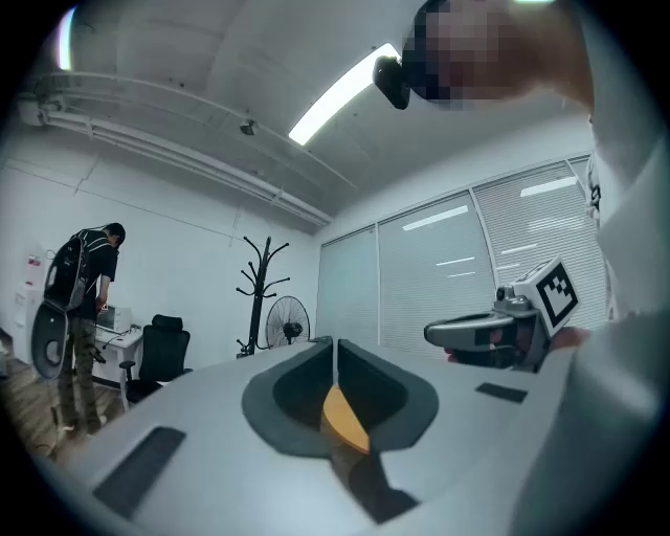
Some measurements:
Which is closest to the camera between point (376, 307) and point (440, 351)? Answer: point (440, 351)
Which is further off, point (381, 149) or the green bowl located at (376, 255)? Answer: not in this picture
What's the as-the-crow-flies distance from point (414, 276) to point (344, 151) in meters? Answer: 2.18
